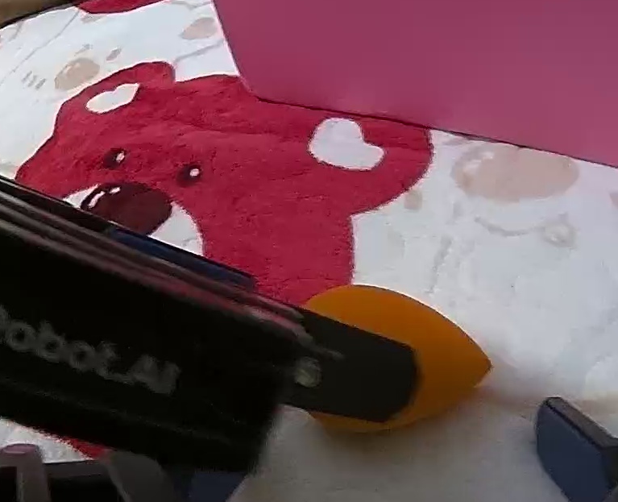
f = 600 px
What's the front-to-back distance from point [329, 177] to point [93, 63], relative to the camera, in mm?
by 152 mm
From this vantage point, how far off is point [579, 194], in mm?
That's 200 mm.
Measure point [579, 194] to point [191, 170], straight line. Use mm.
approx 163 mm
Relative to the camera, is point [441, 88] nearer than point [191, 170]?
Yes.
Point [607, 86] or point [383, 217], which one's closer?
Point [607, 86] is closest.
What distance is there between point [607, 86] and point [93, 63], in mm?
Straight line: 339 mm.
